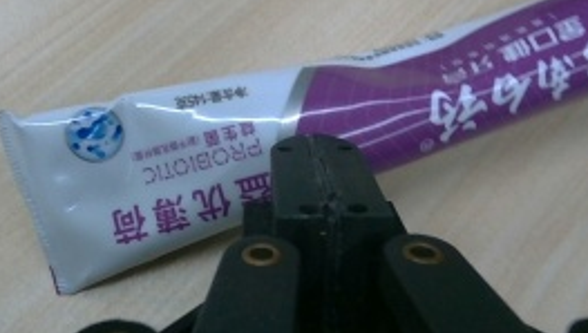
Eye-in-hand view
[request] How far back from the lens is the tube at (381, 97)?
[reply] That's 97 millimeters.
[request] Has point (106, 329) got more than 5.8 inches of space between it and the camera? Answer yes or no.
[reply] no
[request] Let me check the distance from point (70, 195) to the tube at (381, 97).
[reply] It comes to 76 millimeters.
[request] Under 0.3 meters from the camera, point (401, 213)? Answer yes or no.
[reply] yes
